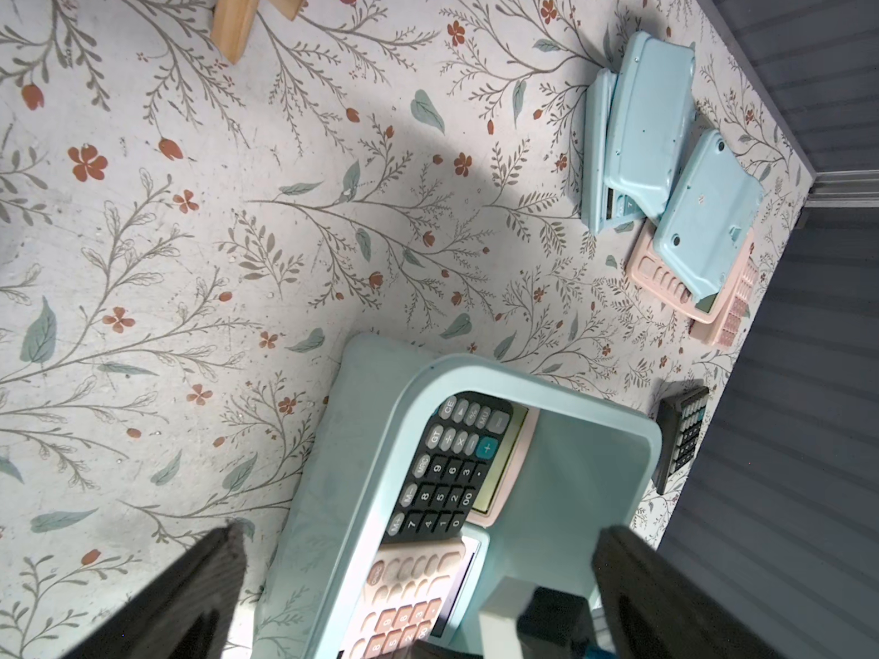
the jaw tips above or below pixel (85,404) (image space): below
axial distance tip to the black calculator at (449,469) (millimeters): 142
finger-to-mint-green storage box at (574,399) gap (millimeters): 136
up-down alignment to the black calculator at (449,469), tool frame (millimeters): down by 121
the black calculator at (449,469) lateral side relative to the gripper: right
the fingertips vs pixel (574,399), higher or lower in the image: lower
